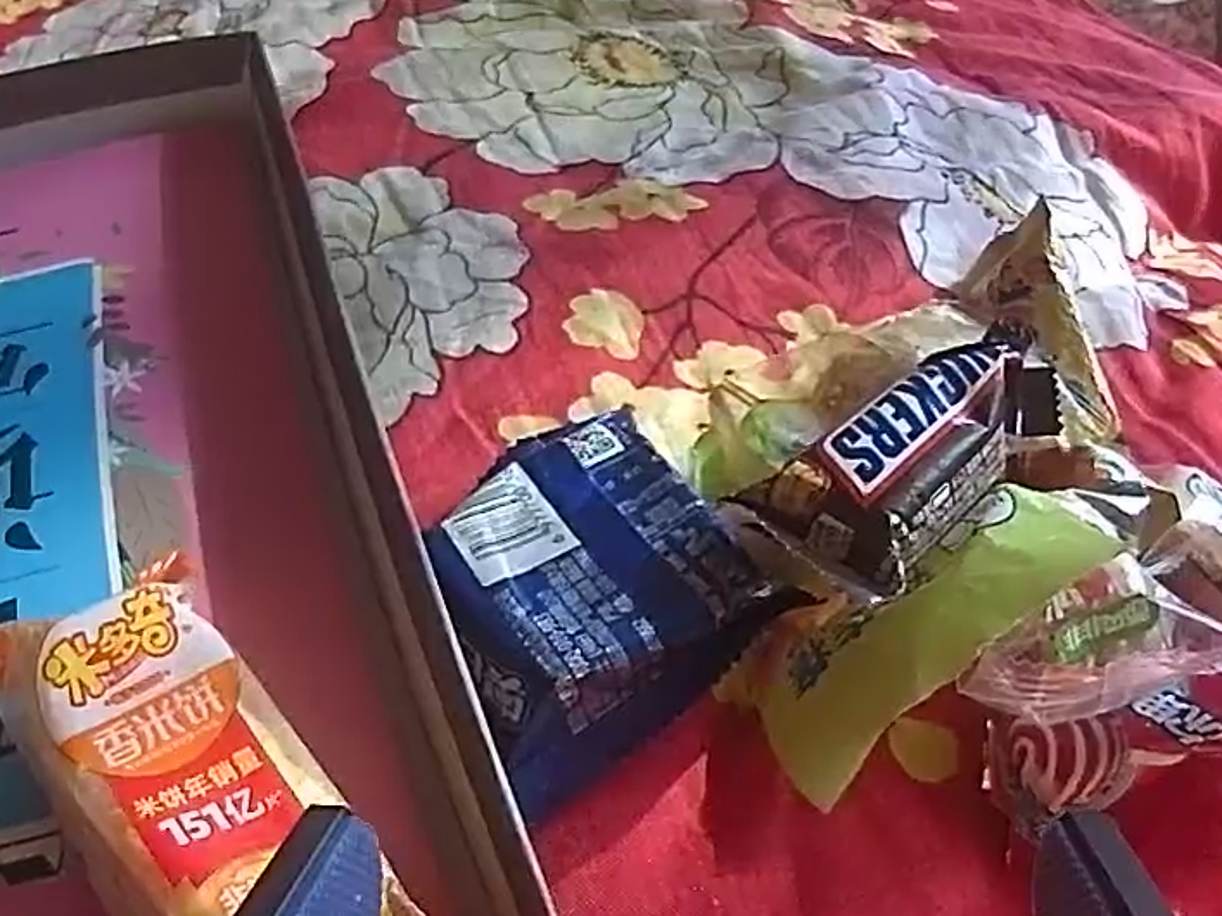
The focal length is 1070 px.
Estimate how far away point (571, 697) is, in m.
0.185
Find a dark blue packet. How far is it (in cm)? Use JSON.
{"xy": [598, 593], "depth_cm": 19.4}
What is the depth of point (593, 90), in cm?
34.8
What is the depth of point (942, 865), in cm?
19.5
